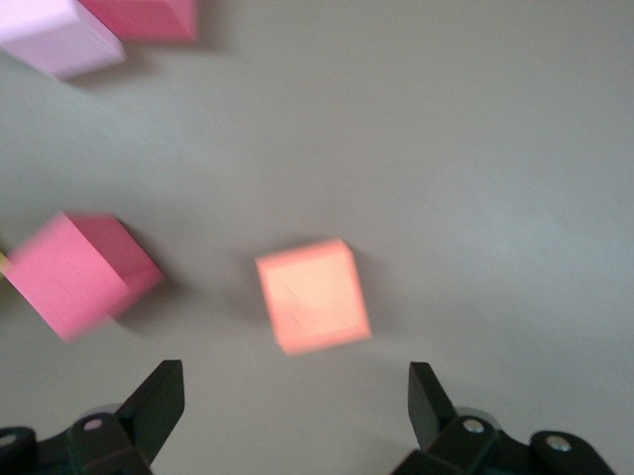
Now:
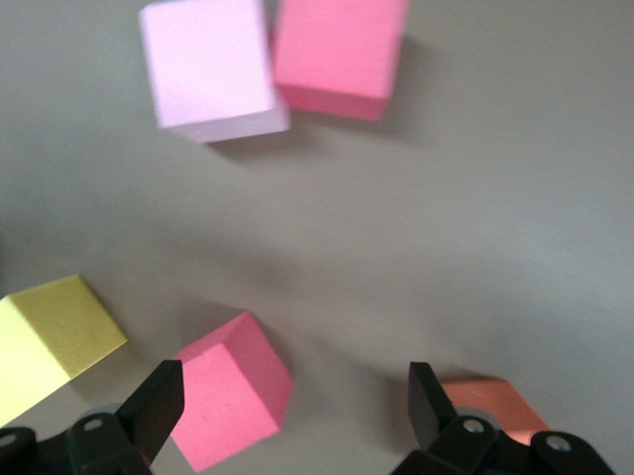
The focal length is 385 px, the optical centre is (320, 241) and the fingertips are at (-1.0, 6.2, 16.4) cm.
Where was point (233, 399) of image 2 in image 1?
[85, 267]
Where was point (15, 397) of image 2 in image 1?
out of view
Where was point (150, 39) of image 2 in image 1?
out of view
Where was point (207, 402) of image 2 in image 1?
[61, 270]
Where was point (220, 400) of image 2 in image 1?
[73, 268]
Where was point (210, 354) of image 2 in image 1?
[61, 232]
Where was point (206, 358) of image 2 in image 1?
[58, 235]
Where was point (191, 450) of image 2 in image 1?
[47, 309]
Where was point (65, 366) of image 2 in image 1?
out of view
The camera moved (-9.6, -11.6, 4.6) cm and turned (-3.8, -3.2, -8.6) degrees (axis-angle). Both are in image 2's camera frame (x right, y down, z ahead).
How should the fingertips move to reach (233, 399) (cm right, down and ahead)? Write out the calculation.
Same point in image 1: (85, 267)
Lens distortion: small
With the camera's turn undone = (85, 267) rotated by (3.8, 3.2, 8.6) degrees = (114, 208)
Parallax in y = 208 - 399 = -191 px
Pixels from centre = 208 - 241 = -33 px
Depth = (focal length · move down - pixels from centre · move ahead) / parallax = (385 · (-11.6) - (-33) · 4.6) / (-191) = (-4466 - (-151.8)) / (-191) = -4314.2 / (-191) = 22.6 cm
Right of the camera = (x - centre x) · depth / focal length = (233 - 320) · 22.6 / 385 = -5.1 cm
Down from the camera = (y - centre y) · depth / focal length = (399 - 241) · 22.6 / 385 = 9.3 cm
From the fingertips = (right, down, depth) - fingertips = (-5.1, 9.3, 22.6) - (-1.0, 6.2, 16.4) = (-4.1, 3.1, 6.2) cm
Is that point where the fingertips would close? no
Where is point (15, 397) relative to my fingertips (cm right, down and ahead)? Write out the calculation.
Same point in image 1: out of view, so can't triangulate
Depth by eye ≈ 22.3 cm
Right of the camera = (x - centre x) · depth / focal length = (15 - 320) · 22.3 / 385 = -17.7 cm
Down from the camera = (y - centre y) · depth / focal length = (397 - 241) · 22.3 / 385 = 9.0 cm
From the fingertips = (right, down, depth) - fingertips = (-17.7, 9.0, 22.3) - (-1.0, 6.2, 16.4) = (-16.7, 2.8, 5.9) cm
Is that point where the fingertips would close? no
